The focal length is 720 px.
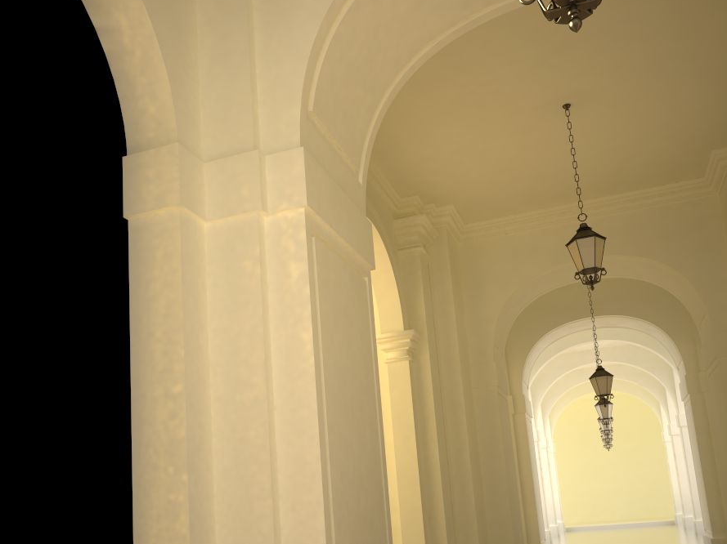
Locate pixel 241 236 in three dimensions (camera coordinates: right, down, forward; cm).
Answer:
(-82, -23, 488)

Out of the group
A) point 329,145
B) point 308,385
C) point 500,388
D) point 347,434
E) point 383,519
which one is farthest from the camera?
point 500,388

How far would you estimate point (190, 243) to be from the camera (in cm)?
478

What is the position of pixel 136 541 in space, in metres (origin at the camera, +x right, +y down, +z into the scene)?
(-1.38, 1.63, 4.16)

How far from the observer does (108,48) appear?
500cm

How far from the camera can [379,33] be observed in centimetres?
591

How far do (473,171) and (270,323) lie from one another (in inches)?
288

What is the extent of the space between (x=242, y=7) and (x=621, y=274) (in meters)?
10.1

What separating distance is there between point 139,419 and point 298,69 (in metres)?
2.63

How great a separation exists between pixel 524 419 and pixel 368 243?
11.7 m

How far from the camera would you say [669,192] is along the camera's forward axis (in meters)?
12.5

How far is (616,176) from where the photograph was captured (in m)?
12.0

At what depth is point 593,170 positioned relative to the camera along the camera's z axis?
1171 cm

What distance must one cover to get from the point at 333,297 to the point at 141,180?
4.90ft

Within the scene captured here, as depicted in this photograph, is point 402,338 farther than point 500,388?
No

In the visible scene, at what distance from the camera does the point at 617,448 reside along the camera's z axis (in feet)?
118

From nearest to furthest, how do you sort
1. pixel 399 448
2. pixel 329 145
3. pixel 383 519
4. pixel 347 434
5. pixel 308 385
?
1. pixel 308 385
2. pixel 347 434
3. pixel 383 519
4. pixel 329 145
5. pixel 399 448

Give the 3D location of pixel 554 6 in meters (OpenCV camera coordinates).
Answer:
(0.77, -1.07, 3.09)

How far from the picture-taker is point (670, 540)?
20679 mm

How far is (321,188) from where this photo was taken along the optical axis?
205 inches

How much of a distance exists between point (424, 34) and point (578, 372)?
24.8 m

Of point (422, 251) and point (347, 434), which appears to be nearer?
point (347, 434)

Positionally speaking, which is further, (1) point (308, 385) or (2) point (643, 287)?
(2) point (643, 287)
